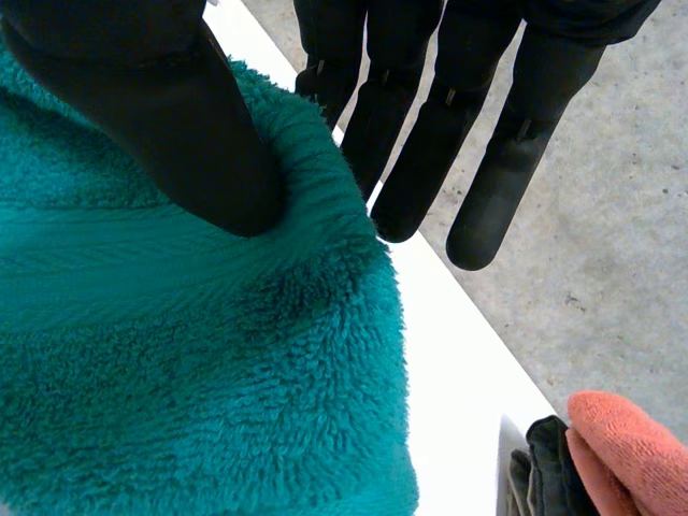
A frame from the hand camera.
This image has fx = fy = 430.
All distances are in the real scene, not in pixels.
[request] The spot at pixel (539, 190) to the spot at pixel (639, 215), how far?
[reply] 11.3 cm
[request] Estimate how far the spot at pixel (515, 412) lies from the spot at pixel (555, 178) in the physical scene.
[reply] 28.4 cm
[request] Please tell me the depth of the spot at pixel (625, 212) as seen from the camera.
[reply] 49.7 cm
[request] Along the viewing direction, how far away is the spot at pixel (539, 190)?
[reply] 53.2 cm
